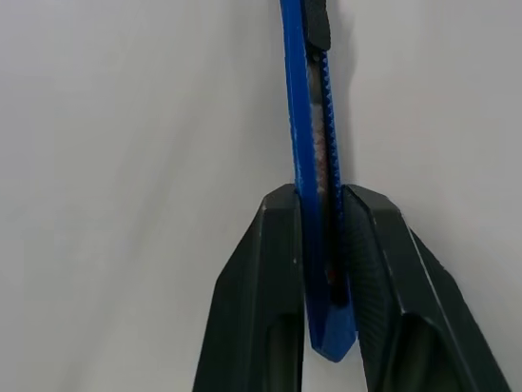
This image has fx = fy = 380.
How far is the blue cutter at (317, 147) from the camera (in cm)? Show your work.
True span ≈ 1.2 cm
Endpoints: (293, 150), (337, 146)
Span in pixels = √((337 − 293)² + (150 − 146)²) = 44 px
Depth = focal length × true span / span in pixels = 380 × 1.2 / 44 = 10.4 cm
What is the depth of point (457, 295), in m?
0.063
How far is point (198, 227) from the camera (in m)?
0.103
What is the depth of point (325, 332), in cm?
8.9
